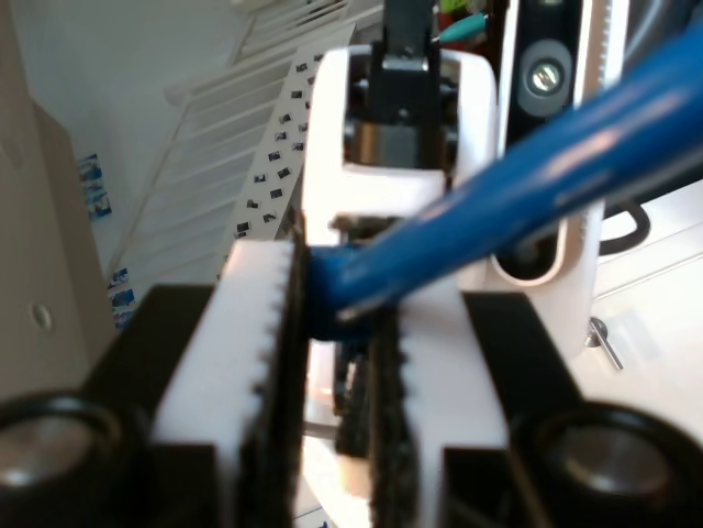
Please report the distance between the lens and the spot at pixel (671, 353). About 145.4 cm.
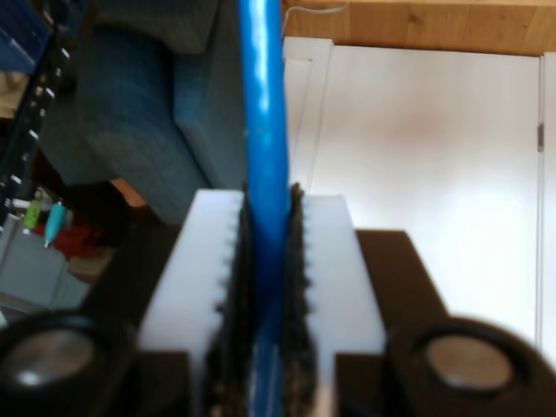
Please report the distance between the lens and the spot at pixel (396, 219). About 169.9 cm.
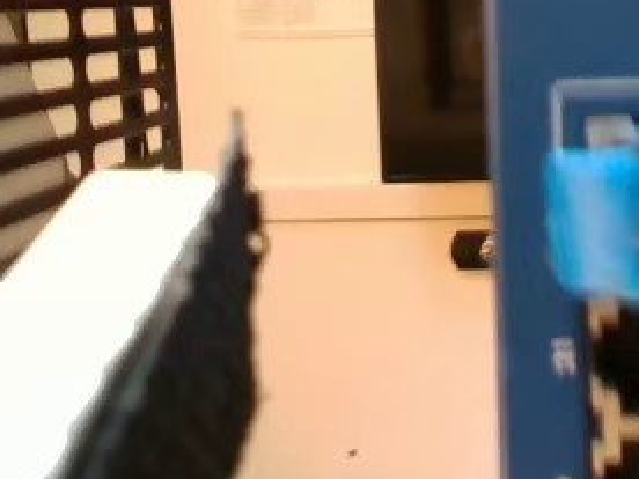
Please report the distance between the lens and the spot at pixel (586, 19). About 12.6 cm.
